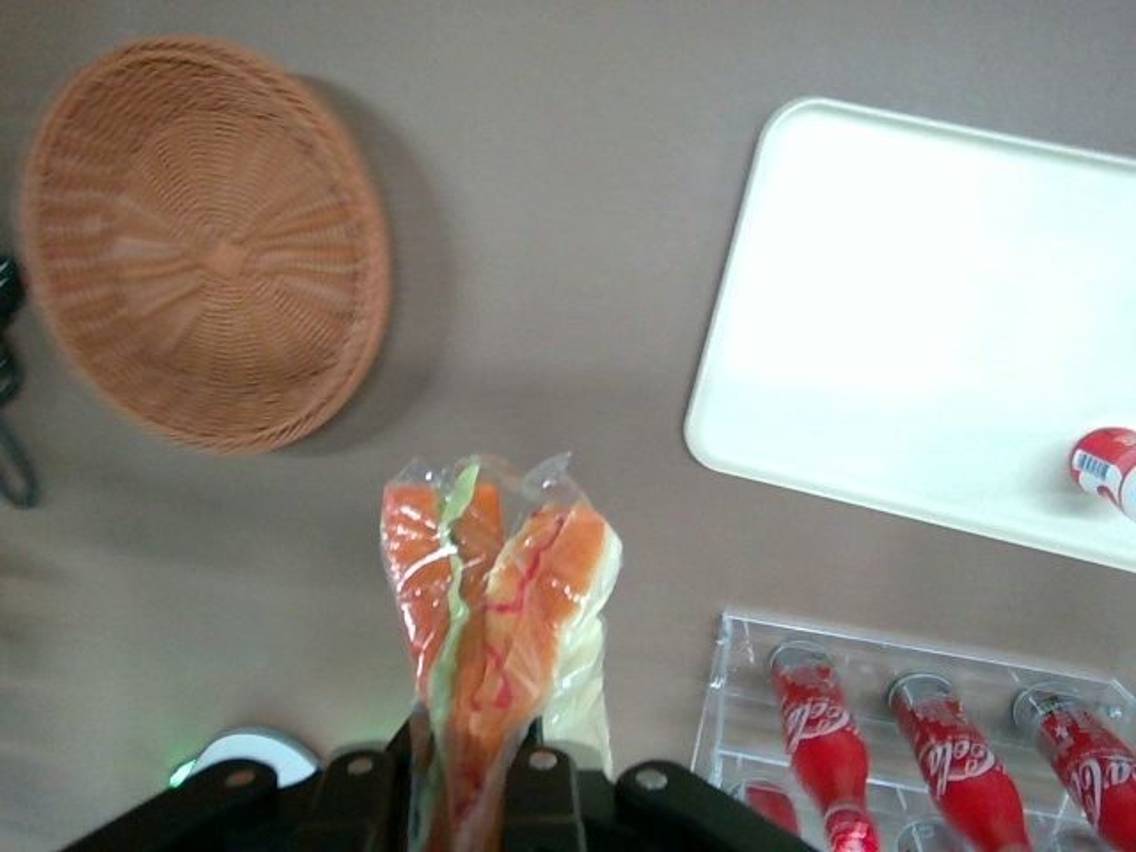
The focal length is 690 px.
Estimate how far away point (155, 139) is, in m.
0.517
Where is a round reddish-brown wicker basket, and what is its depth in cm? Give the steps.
Location: (194, 229)
Edge pixels: (57, 104), (359, 384)
Size in pixels = sqrt((359 - 57)^2 + (384 - 104)^2) = 412 px
Real size ≈ 29.0 cm
Depth = focal length * real size / size in pixels = 690 * 29.0 / 412 = 48.6 cm
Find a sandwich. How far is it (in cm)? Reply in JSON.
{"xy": [499, 611], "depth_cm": 14.6}
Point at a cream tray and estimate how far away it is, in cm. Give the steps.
Location: (923, 304)
Edge pixels: (904, 515), (997, 134)
Size in pixels = sqrt((997 - 904)^2 + (515 - 134)^2) = 392 px
Real size ≈ 26.7 cm
Depth = focal length * real size / size in pixels = 690 * 26.7 / 392 = 47.0 cm
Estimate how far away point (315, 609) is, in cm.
62.3
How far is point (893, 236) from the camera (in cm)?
46.7
